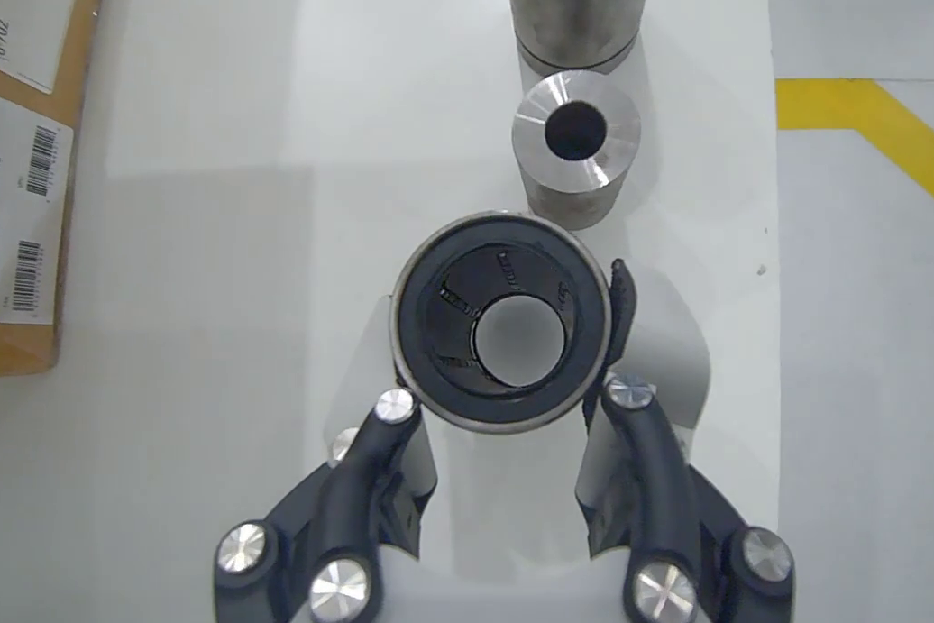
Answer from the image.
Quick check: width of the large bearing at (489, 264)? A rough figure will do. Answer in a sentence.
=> The width across the large bearing at (489, 264) works out to 5 centimetres.
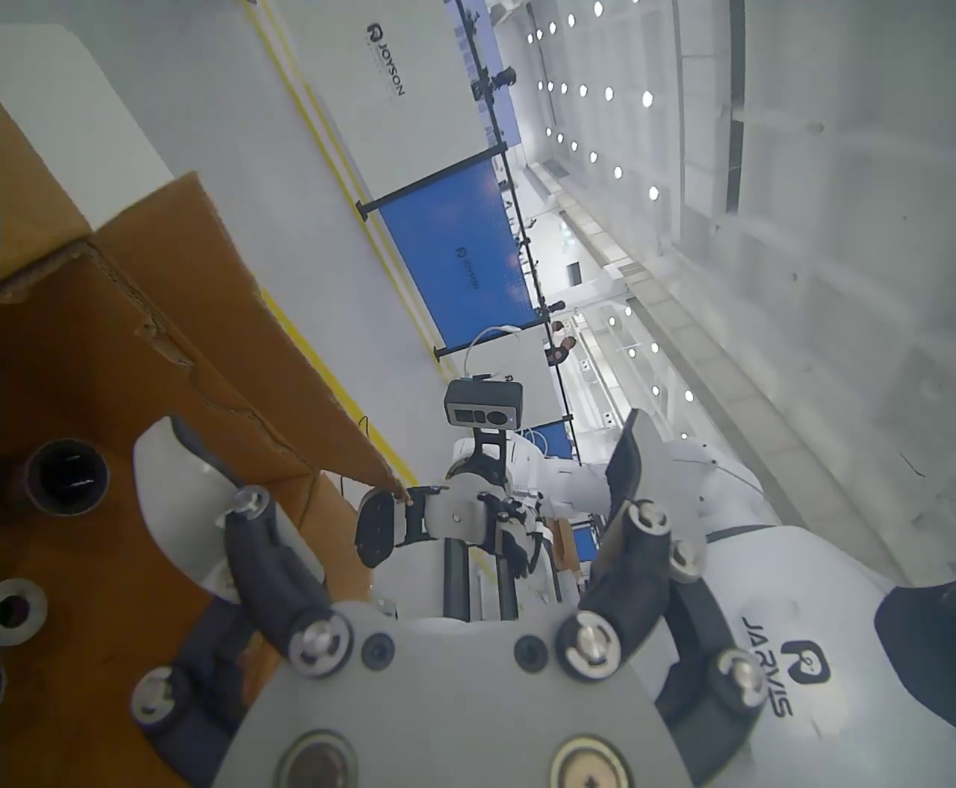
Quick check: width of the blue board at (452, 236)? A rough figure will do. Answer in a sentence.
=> The width across the blue board at (452, 236) works out to 89 centimetres.
